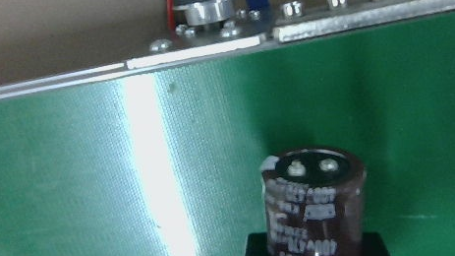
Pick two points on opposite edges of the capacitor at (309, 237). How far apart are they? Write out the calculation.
Physical span ~ 2.8 cm
Edge pixels: (267, 237), (361, 237)
Span in pixels = 361 - 267 = 94 px
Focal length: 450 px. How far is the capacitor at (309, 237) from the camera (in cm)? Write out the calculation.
Distance = focal length * physical span / span in pixels = 450 * 2.8 / 94 = 13.4 cm
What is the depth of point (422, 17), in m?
0.136
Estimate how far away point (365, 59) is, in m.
0.140
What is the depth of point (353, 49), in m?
0.140
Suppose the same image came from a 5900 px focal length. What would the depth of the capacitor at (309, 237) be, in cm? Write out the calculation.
Distance = focal length * physical span / span in pixels = 5900 * 2.8 / 94 = 175.7 cm
